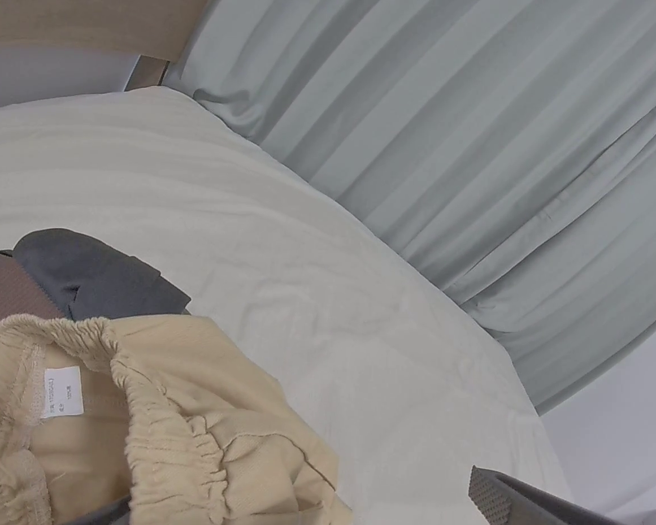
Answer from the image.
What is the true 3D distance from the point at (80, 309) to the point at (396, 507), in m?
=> ~0.348 meters
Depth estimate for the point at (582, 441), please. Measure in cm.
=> That's 127.0 centimeters.
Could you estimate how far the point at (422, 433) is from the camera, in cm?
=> Depth: 37.3 centimeters.
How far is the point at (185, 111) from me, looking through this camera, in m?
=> Close to 0.765 meters.
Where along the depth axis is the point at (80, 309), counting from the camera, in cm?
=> I'd estimate 15.7 centimeters.
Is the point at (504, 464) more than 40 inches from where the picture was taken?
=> no
